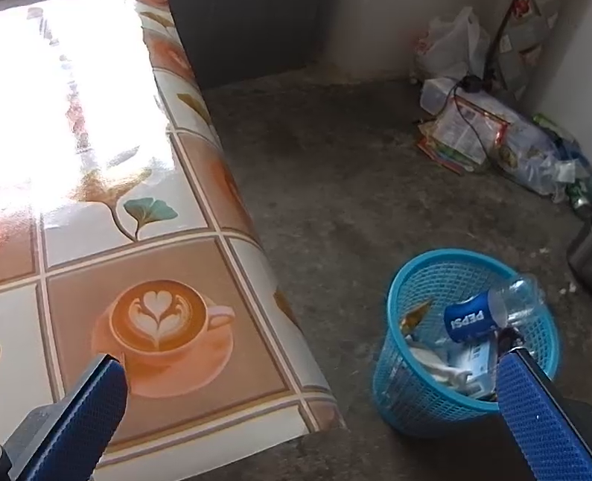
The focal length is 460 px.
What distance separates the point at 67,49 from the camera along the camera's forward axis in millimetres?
374

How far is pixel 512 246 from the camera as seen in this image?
965 millimetres

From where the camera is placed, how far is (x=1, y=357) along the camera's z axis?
0.172 m

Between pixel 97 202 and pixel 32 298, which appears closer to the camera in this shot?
pixel 32 298

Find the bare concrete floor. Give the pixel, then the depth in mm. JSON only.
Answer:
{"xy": [376, 190], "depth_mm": 1028}

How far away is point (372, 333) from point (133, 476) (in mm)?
645

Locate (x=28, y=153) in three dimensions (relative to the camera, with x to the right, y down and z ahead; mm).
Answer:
(-178, -57, 266)

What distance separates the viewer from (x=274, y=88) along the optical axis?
4.177 ft

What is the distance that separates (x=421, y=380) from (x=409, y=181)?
2.103 ft

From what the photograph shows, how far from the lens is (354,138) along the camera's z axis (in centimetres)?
115.7

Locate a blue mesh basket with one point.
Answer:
(406, 399)

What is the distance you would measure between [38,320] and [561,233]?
1.142 m

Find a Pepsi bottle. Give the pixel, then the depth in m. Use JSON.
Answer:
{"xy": [495, 313], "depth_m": 0.619}

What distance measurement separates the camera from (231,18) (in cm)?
109.6

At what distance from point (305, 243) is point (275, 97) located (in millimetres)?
536

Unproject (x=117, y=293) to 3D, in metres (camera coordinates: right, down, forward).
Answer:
(-0.085, 0.025, 0.207)

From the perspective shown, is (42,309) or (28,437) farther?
(42,309)

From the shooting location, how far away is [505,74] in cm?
130.6

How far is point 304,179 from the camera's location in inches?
40.08
